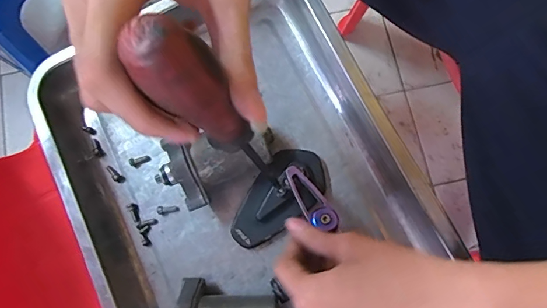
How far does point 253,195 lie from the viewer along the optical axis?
15.41 inches

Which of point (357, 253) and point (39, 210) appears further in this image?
point (39, 210)

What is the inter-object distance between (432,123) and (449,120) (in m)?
0.036

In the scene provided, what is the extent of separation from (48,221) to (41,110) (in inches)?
4.42

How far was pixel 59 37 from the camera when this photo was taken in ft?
2.914

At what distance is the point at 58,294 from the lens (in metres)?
0.401

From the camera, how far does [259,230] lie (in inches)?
15.22

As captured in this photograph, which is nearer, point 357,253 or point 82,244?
point 357,253

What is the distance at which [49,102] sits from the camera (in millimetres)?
411

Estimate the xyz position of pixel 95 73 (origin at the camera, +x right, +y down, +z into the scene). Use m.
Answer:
(-0.068, -0.031, 0.159)

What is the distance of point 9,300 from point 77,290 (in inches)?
2.26

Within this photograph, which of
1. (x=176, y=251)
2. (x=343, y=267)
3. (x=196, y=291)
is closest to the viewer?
(x=343, y=267)

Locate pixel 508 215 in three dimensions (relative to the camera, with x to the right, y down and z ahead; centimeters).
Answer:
(19.8, 5.2, 35.1)

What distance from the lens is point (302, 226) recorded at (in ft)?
1.060

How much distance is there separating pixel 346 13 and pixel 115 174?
0.644 m

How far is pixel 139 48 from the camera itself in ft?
0.486

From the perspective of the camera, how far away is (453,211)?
795mm

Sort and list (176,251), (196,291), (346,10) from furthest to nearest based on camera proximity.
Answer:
(346,10) → (176,251) → (196,291)

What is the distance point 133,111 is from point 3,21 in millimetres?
636

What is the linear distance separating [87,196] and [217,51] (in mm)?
291

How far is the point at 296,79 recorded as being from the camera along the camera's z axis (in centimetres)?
42.5

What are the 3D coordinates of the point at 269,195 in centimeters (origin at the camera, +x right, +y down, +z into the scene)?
(-0.3, 3.8, 38.2)

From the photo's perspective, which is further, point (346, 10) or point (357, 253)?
point (346, 10)
